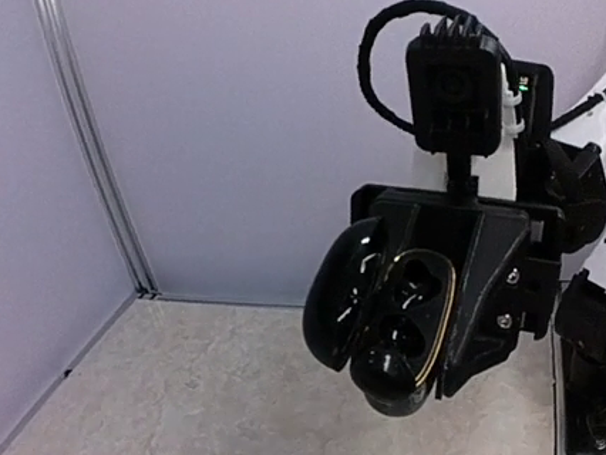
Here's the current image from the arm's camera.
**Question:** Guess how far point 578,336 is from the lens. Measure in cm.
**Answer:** Approximately 42.6 cm

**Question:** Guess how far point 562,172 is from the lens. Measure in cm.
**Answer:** Approximately 27.2 cm

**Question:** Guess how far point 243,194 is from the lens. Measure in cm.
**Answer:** Approximately 79.0 cm

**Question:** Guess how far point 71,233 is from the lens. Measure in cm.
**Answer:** Approximately 80.6 cm

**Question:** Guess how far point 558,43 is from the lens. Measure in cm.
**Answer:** Approximately 52.9 cm

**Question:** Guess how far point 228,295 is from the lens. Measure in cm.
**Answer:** Approximately 91.7 cm

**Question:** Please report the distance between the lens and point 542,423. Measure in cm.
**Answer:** Approximately 47.4 cm

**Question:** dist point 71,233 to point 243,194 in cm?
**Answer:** Approximately 31.1 cm

